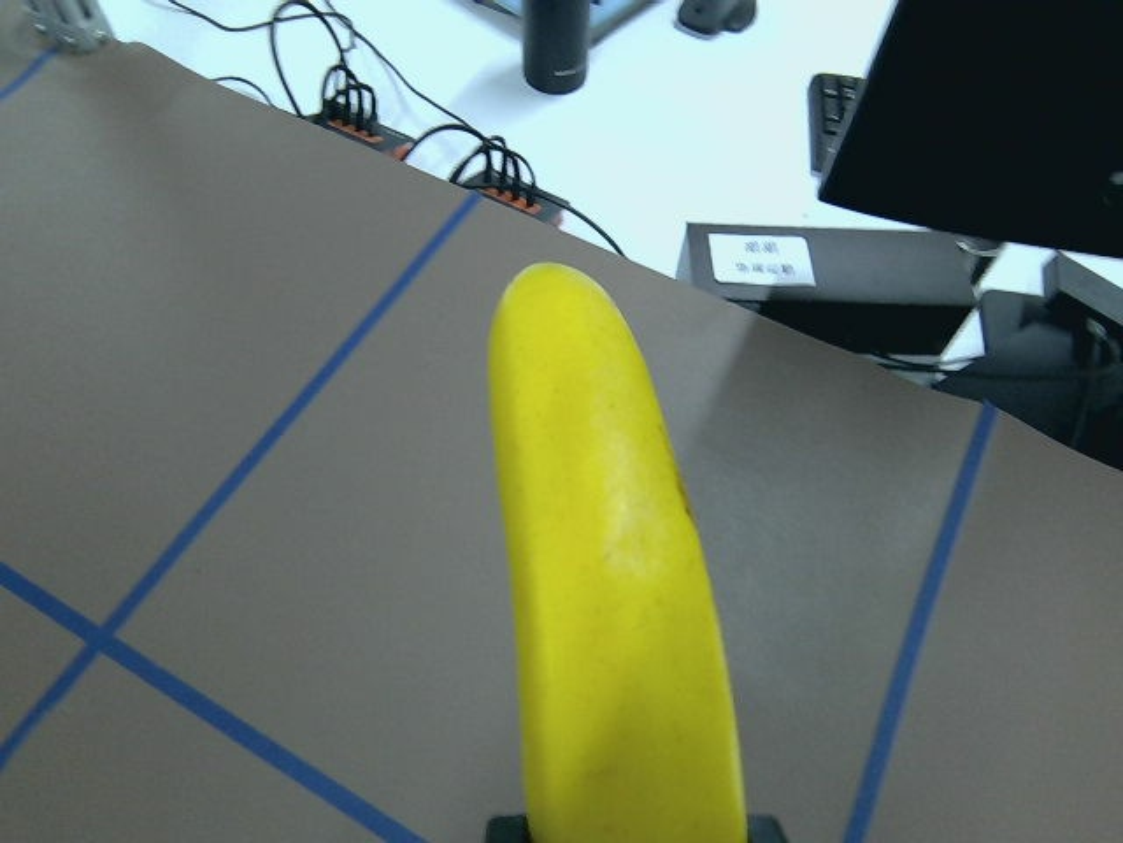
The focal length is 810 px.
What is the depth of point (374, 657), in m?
0.446
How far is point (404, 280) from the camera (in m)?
0.582
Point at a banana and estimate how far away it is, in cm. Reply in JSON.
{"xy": [625, 698], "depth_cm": 12.1}
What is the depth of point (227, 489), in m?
0.495
